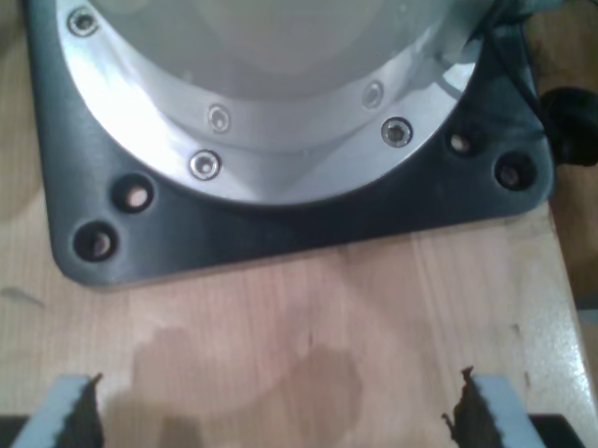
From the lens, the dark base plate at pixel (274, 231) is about 17.7 cm away.
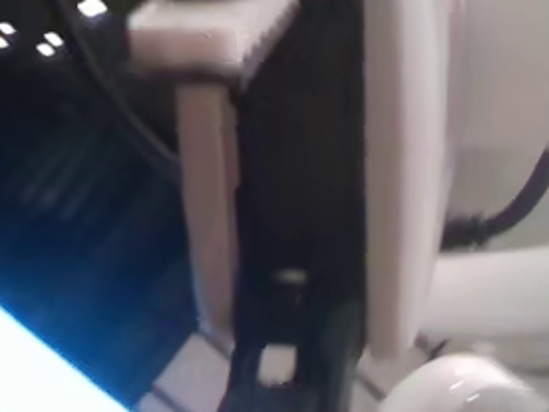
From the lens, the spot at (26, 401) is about 203.8 cm away.
